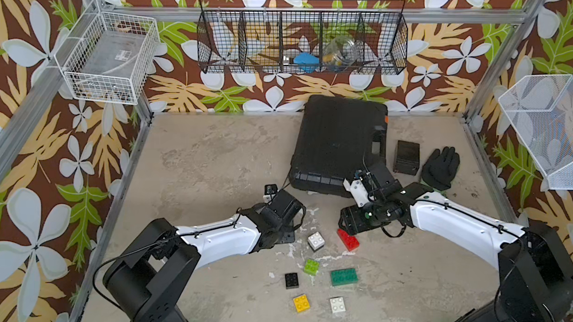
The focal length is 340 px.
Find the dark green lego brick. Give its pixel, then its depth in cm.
(342, 276), 85.5 cm
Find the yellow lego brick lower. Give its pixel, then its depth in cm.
(301, 303), 81.2 cm
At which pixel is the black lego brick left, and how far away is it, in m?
(291, 279), 0.844 m
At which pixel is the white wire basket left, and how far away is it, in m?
(111, 57), 0.873 m
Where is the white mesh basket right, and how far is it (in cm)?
(558, 120), 84.9 cm
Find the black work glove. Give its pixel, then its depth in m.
(438, 171), 1.057 m
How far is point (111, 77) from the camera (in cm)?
76.5
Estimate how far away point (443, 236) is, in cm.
57.9
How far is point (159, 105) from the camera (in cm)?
123.7
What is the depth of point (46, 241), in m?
0.76
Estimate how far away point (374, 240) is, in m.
0.93
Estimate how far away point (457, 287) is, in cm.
84.9
